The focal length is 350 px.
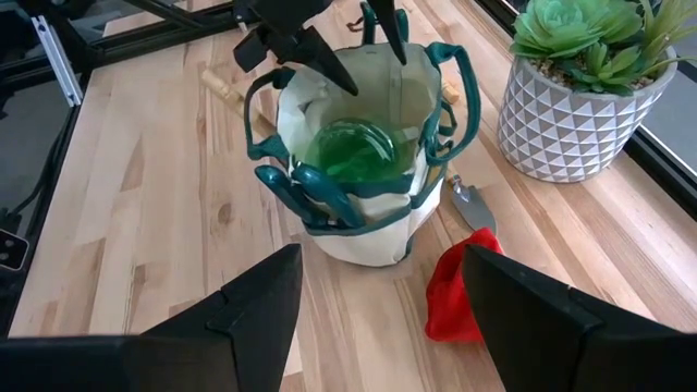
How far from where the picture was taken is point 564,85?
0.30 m

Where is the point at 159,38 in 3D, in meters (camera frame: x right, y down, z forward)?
(-0.378, -0.305, 0.675)

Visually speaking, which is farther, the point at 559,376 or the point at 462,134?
the point at 462,134

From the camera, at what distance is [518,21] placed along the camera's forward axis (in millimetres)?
327

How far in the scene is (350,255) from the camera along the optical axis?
329 mm

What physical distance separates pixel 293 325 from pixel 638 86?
13.63 inches

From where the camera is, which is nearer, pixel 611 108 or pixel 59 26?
pixel 611 108

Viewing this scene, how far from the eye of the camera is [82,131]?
0.57 m

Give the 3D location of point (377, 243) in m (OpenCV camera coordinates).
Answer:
(0.019, 0.040, 0.304)

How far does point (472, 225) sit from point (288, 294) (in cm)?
32.0

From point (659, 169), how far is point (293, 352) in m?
0.42

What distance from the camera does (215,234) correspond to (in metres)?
0.42

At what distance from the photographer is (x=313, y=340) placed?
0.34 metres

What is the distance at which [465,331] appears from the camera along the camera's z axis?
0.918 feet

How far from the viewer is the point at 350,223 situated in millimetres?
275

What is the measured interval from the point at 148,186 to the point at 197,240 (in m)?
0.13

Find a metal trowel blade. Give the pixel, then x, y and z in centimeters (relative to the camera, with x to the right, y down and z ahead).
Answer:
[474, 205], at (13.1, 1.0, 38.9)

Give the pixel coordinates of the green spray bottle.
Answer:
[354, 152]

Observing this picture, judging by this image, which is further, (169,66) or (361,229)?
(169,66)
